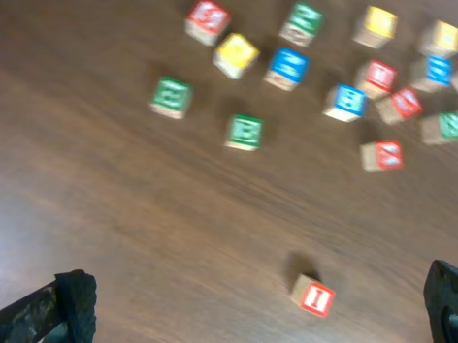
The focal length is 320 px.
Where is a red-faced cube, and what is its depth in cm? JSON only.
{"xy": [376, 77], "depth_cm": 36.6}
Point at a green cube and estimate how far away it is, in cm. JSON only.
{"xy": [245, 126], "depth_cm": 33.3}
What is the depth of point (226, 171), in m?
0.356
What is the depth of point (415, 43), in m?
0.416
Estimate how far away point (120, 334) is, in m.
0.322
